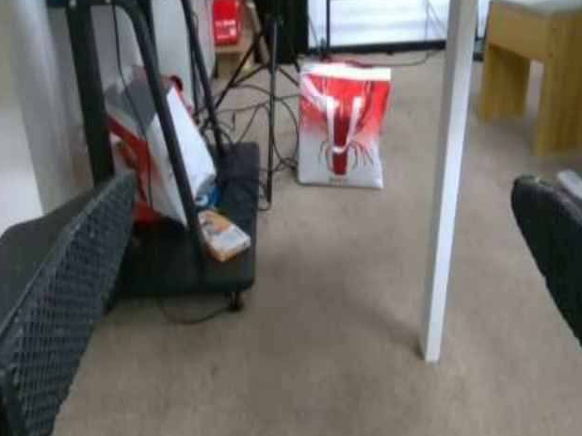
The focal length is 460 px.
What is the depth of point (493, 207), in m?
1.414
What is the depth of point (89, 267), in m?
0.089
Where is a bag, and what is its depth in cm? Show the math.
Pixel: (343, 94)
Endpoints: (300, 121), (381, 126)
Size in pixels = √((381 − 300)² + (126 − 121)²) = 81 px
Actual size ≈ 26.2 cm
Distance = focal length × actual size / size in pixels = 460 × 26.2 / 81 = 148.8 cm
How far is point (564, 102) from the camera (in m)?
1.677
